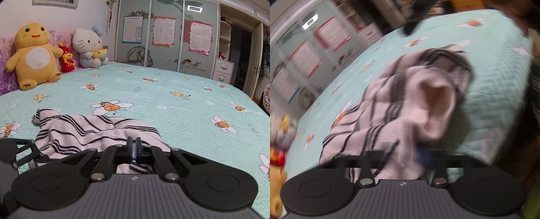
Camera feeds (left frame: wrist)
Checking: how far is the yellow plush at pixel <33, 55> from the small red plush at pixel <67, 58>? ~48.4 cm
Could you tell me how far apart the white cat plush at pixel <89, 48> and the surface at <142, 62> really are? ~136.4 cm
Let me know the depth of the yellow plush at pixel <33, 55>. ~67.1 cm
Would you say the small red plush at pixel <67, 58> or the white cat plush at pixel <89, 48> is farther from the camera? The white cat plush
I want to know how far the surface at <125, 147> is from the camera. ~10.3 cm
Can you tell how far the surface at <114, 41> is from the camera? ~240.1 cm
